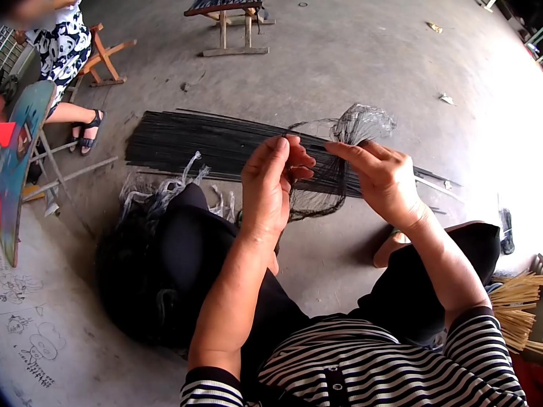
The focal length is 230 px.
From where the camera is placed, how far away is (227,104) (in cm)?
80.5

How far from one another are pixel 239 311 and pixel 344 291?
52.8cm

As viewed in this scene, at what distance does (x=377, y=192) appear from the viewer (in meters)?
0.237

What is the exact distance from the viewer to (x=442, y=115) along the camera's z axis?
74.1 centimetres

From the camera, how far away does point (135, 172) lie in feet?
2.582

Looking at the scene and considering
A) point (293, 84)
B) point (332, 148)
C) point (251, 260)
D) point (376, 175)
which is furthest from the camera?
point (293, 84)

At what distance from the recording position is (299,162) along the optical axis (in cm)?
28.1

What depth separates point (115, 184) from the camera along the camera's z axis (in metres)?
0.815

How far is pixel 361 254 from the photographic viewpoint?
709 mm

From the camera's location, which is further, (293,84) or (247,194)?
(293,84)

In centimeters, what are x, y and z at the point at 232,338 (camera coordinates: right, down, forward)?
(-5.9, 19.1, 27.8)

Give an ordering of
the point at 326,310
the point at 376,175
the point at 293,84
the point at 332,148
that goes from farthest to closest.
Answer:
1. the point at 293,84
2. the point at 326,310
3. the point at 332,148
4. the point at 376,175

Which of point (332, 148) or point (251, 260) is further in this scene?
point (251, 260)

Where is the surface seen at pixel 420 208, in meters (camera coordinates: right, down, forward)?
(0.183, 0.007, 0.237)

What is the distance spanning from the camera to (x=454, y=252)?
0.747ft

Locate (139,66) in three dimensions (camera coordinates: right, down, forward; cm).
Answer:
(-72.3, -72.3, 89.4)

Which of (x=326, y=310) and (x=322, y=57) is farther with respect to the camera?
(x=322, y=57)

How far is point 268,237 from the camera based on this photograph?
0.277m

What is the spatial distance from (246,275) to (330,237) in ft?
1.630

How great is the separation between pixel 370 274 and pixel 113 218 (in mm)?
1033

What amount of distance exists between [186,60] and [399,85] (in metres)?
0.981

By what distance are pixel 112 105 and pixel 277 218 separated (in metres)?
1.146

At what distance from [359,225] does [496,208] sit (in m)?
0.760
